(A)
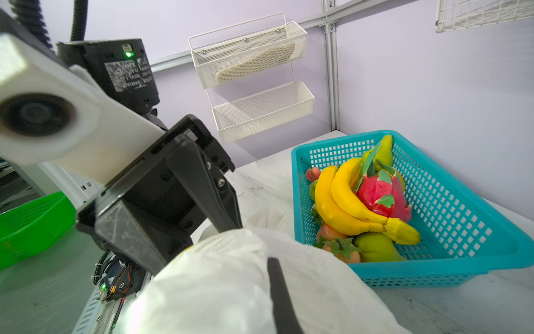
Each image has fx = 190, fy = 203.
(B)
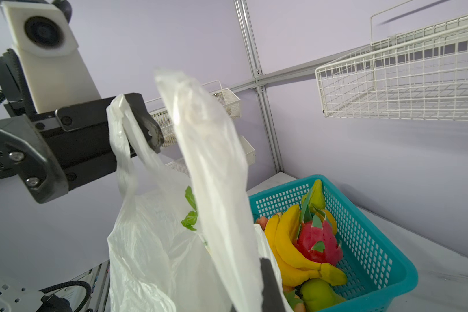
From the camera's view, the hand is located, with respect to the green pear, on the left.
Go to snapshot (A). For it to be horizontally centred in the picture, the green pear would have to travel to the left.
